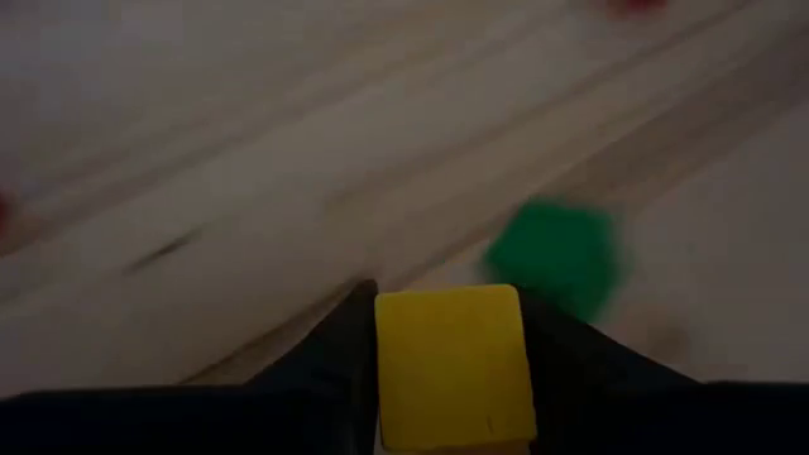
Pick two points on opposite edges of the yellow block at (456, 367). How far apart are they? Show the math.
Physical size ≈ 3.0 cm
Edges: (378, 373), (528, 363)
Size in the image = √((528 − 378)² + (373 − 363)²) = 150 px
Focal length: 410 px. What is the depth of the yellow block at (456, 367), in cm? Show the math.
Distance from the camera = focal length × physical size ÷ size in the image = 410 × 3.0 ÷ 150 = 8.2 cm
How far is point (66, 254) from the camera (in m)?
0.126
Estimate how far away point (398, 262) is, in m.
0.134
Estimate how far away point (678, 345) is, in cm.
13.2
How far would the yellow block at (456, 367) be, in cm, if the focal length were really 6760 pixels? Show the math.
Distance from the camera = focal length × physical size ÷ size in the image = 6760 × 3.0 ÷ 150 = 135.2 cm
